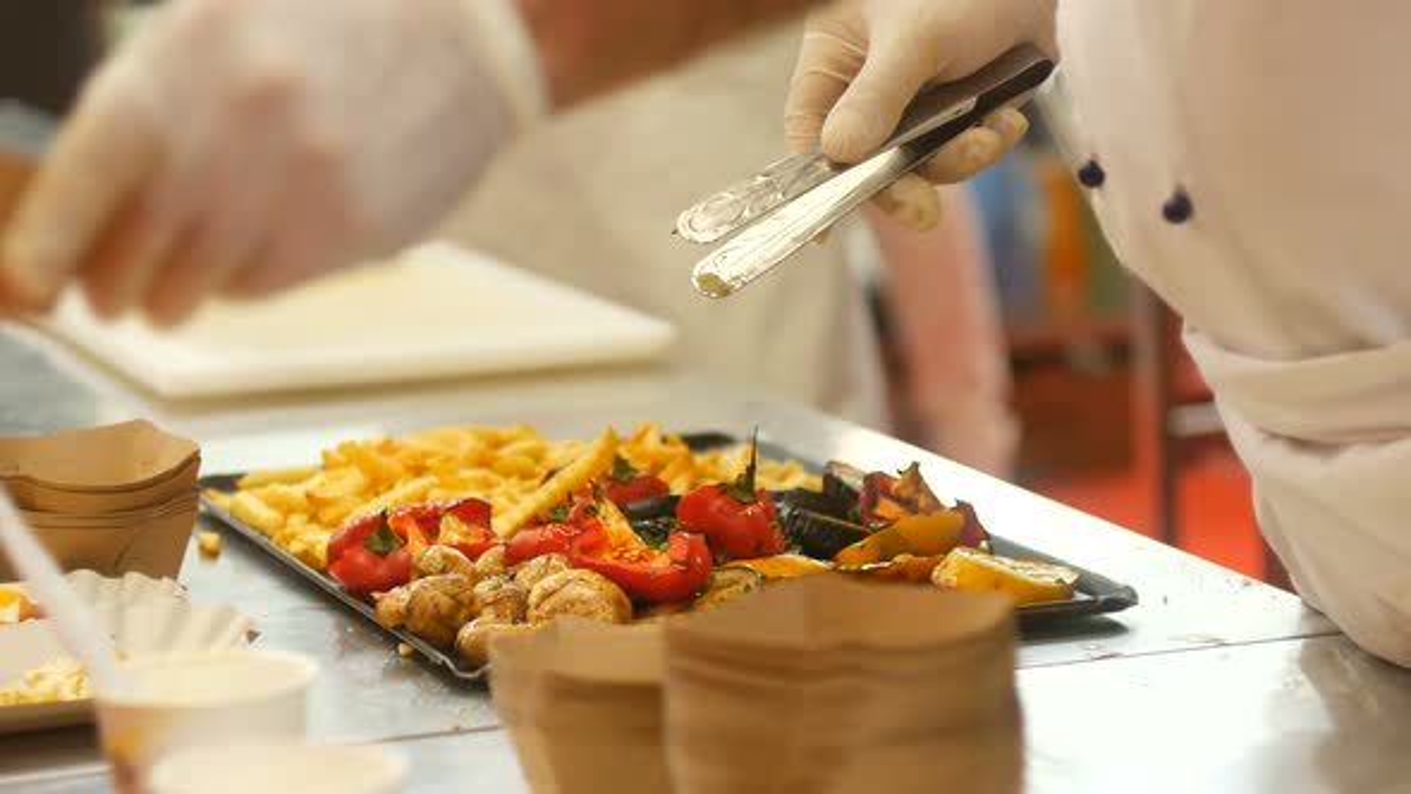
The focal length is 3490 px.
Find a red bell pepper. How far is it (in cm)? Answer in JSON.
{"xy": [644, 563], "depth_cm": 170.6}
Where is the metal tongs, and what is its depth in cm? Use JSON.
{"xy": [835, 185], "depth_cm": 178.8}
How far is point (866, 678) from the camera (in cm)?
131.0
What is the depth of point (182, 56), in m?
1.322
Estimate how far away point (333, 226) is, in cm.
135.1
